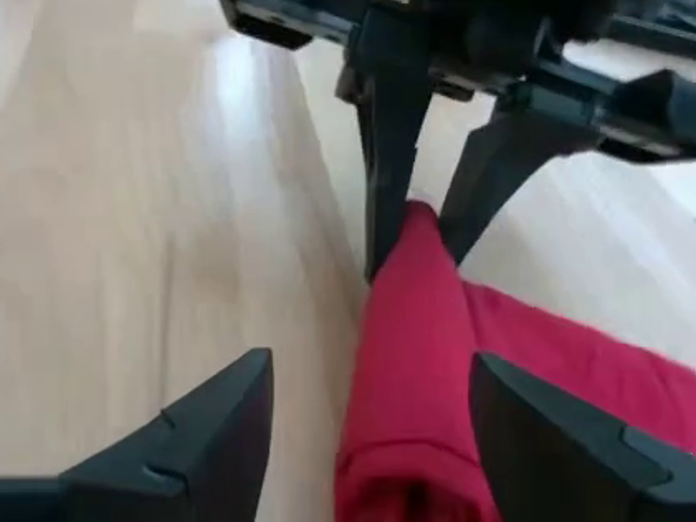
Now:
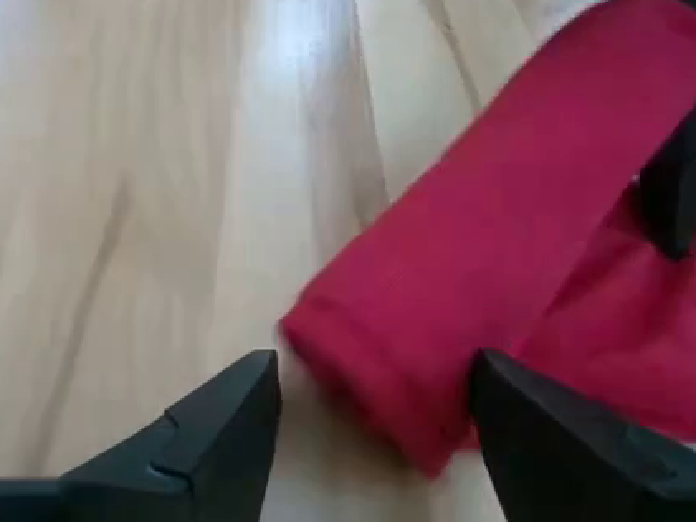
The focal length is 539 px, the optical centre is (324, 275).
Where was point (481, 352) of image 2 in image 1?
on the gripper
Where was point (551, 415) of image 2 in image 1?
on the gripper
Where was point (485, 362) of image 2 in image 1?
on the gripper
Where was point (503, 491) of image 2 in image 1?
on the gripper
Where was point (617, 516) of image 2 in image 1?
on the gripper
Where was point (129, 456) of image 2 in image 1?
on the gripper
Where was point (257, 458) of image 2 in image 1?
on the gripper
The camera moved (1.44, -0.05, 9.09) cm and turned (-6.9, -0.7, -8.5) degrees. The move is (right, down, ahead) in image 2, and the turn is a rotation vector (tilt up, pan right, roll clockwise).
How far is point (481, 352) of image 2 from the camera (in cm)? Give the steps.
In image 1: it moves with the camera, so can't triangulate
Estimated depth ≈ 10.6 cm
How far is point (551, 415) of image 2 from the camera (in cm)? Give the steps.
In image 1: it moves with the camera, so can't triangulate
Estimated depth ≈ 7.6 cm
